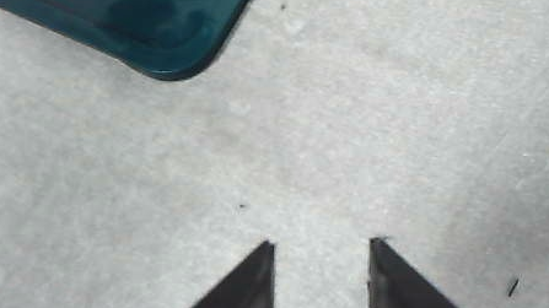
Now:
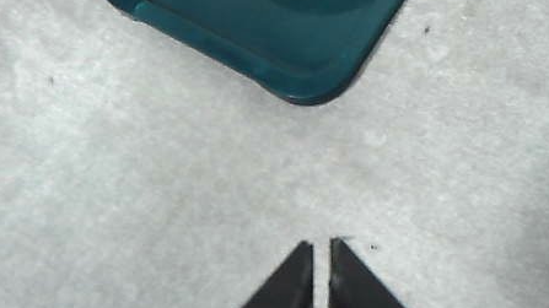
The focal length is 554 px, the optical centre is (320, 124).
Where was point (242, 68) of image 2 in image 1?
[105, 47]
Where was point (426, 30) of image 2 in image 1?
[282, 6]
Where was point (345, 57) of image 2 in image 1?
[208, 32]
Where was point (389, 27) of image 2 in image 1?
[249, 5]
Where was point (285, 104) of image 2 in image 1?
[151, 81]
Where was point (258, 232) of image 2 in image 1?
[129, 204]
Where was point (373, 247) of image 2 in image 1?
[243, 205]
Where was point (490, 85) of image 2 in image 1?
[340, 53]
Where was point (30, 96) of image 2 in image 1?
out of view
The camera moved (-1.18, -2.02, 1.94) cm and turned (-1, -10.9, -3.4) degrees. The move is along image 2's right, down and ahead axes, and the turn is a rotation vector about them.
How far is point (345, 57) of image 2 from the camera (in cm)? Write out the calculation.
Match in image 1: (208, 32)
Lens distortion: small
With the camera's turn undone = (208, 32) rotated by (1, 10.9, 3.4) degrees = (320, 21)
Disparity in y = 21 - 57 = -36 px
Pixels from centre = 21 - 124 = -103 px
Depth = (focal length * move down - pixels from centre * move ahead) / disparity = (554 * (-2.02) - (-103) * 1.94) / (-36) = (-1119.08 - (-199.82)) / (-36) = -919.26 / (-36) = 25.5 cm
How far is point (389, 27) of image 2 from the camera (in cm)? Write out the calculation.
Match in image 1: (249, 5)
Lens distortion: small
With the camera's turn undone = (249, 5) rotated by (1, 10.9, 3.4) degrees = (362, -5)
Disparity in y = -5 - 27 = -32 px
Pixels from centre = -5 - 124 = -129 px
Depth = (focal length * move down - pixels from centre * move ahead) / disparity = (554 * (-2.02) - (-129) * 1.94) / (-32) = (-1119.08 - (-250.26)) / (-32) = -868.82 / (-32) = 27.2 cm
